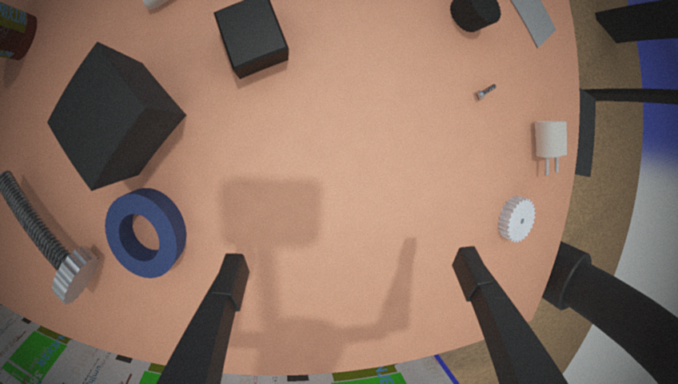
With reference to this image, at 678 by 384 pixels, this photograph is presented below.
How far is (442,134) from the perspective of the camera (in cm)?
17.4

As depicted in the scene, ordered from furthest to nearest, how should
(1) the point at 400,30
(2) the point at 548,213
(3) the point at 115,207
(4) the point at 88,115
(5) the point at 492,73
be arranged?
(2) the point at 548,213 → (5) the point at 492,73 → (1) the point at 400,30 → (3) the point at 115,207 → (4) the point at 88,115

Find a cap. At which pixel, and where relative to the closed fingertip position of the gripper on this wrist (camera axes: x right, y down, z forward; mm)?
(475, 14), offset (88, -159, 12)

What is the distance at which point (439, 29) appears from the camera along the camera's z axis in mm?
157

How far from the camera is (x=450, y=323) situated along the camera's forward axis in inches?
8.59

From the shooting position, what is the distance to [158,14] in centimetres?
11.7

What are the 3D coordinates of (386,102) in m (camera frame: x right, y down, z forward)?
(0.031, -0.058, 0.162)

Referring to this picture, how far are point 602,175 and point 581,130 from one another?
4.208ft

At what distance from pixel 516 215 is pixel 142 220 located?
292 mm

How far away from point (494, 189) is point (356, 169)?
123 millimetres

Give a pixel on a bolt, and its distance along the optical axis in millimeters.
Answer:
(485, 91), 169 millimeters

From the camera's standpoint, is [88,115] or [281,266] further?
[281,266]

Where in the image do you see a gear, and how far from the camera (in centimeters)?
(516,218), 19.1 centimeters

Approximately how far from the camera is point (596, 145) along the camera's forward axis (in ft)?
4.73

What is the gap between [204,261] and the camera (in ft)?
0.52

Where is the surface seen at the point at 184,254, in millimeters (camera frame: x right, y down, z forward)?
(-106, 43, 155)

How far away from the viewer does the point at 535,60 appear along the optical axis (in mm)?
180

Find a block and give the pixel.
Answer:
(252,36)

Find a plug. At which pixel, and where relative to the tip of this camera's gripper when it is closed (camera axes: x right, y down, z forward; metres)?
[551, 142], offset (0.179, -0.079, 0.050)

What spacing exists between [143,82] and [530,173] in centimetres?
30.4

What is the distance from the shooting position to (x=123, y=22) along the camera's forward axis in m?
0.11

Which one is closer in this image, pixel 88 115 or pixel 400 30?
pixel 88 115
